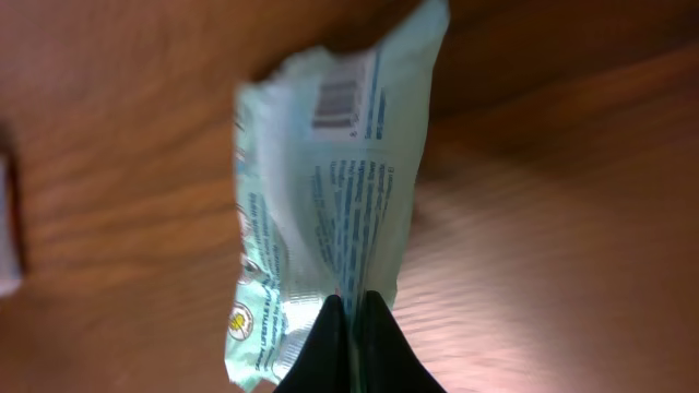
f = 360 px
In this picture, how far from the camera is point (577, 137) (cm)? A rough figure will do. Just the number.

13

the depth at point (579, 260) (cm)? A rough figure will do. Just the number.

14

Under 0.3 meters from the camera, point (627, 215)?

Yes

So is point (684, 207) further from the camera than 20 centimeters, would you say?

No

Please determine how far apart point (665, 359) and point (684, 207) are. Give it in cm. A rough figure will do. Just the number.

6

